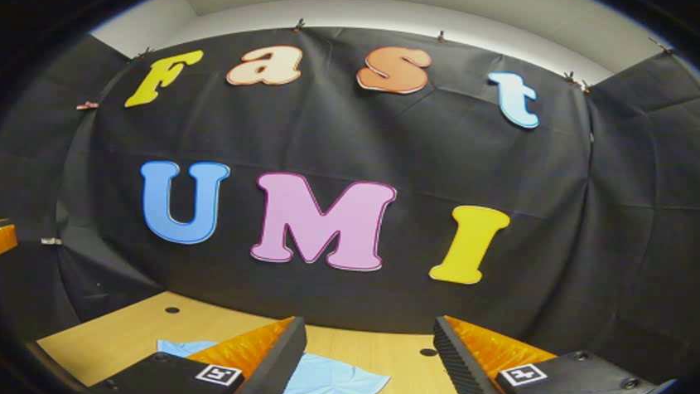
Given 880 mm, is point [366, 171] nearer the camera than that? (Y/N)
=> Y
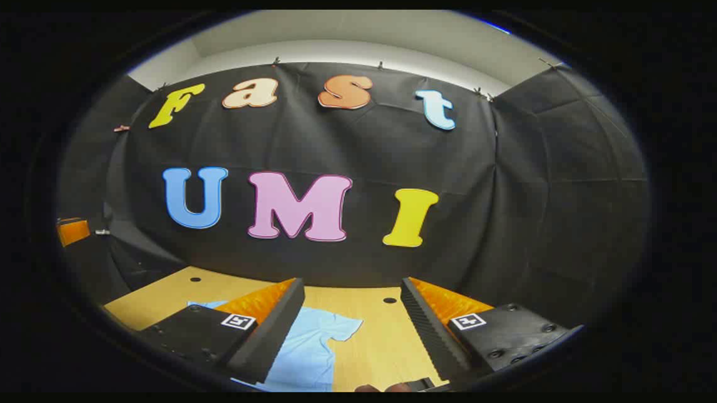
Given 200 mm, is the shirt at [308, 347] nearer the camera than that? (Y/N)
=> N
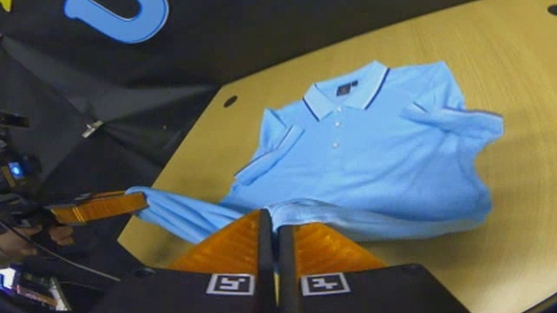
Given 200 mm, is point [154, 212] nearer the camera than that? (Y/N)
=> N
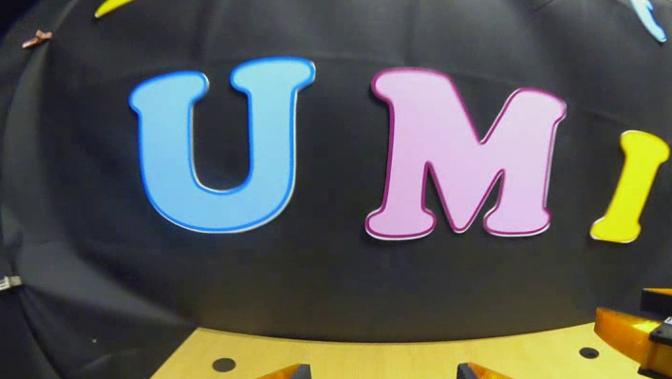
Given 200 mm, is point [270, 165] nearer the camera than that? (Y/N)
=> N
